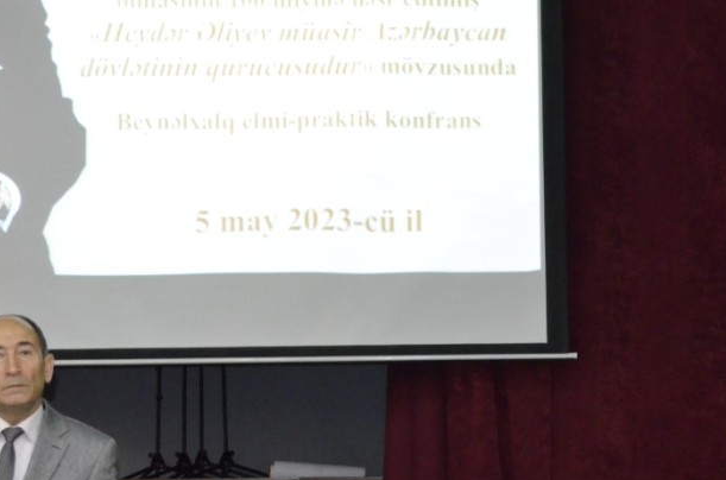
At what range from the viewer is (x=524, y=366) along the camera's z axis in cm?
566

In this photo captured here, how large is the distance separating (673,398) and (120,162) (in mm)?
2160

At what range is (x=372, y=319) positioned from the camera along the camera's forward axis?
192 inches

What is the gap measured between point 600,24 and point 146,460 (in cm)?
368

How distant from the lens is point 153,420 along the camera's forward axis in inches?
324

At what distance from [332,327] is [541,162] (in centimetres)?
83

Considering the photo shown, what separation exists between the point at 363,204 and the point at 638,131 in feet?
4.23

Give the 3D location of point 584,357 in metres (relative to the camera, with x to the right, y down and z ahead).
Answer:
(0.79, 0.42, 5.66)

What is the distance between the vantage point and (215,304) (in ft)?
16.0

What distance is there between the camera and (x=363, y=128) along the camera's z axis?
4932 millimetres

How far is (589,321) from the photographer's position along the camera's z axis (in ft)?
18.6

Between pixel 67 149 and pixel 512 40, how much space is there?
142cm

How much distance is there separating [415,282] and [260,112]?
71cm

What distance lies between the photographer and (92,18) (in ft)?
16.3

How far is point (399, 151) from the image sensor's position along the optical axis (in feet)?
16.2

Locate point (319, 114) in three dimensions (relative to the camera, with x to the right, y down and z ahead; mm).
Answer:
(-134, -385, 4928)

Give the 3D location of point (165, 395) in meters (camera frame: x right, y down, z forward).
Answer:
(-1.02, 0.80, 8.26)

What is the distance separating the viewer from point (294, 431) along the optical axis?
26.8 feet
